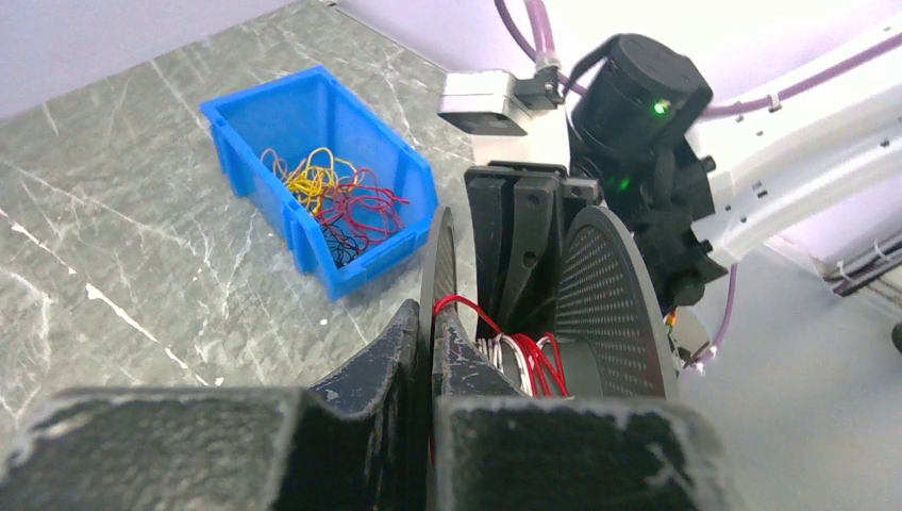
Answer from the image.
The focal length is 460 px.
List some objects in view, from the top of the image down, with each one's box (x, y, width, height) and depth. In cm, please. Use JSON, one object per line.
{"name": "blue plastic bin", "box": [201, 67, 237, 233], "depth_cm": 56.3}
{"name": "yellow cable", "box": [261, 147, 100, 68], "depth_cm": 55.9}
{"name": "black cable", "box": [321, 221, 41, 48], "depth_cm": 52.5}
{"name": "black cable", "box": [832, 258, 70, 39], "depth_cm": 66.1}

